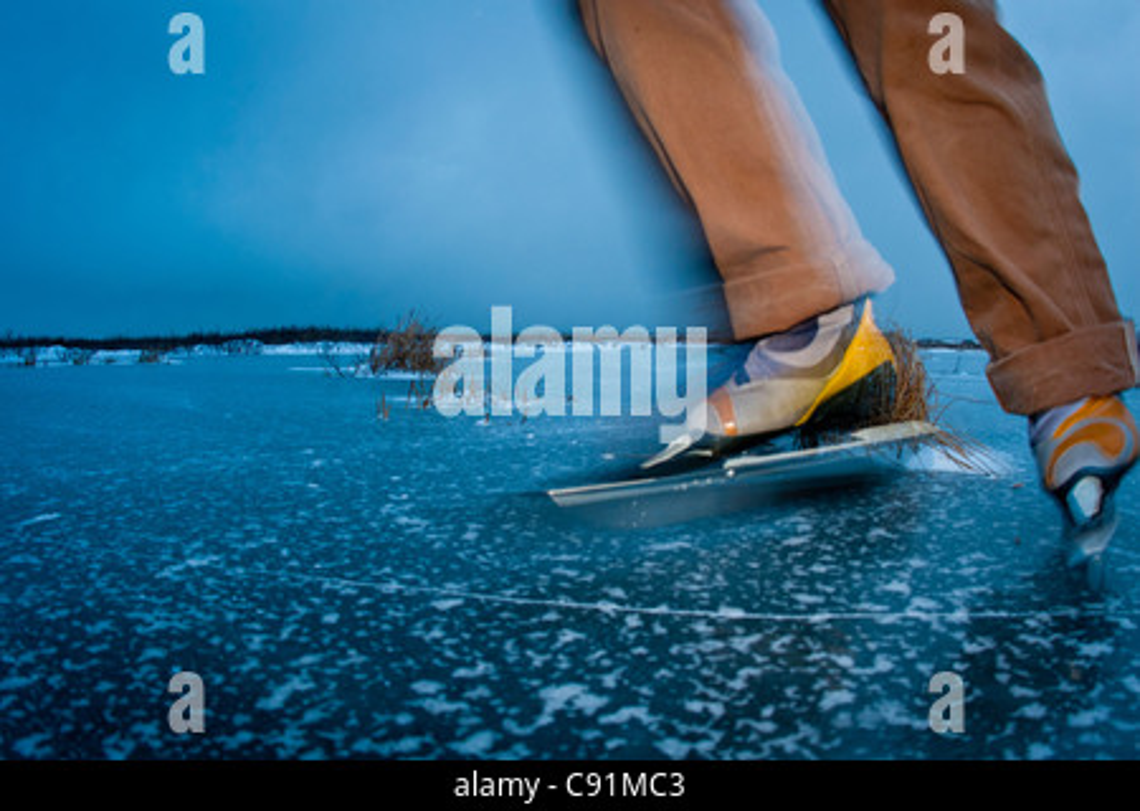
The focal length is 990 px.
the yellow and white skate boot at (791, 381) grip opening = 0.101 metres
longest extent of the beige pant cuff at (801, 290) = 0.172 metres
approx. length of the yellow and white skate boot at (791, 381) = 0.282 metres
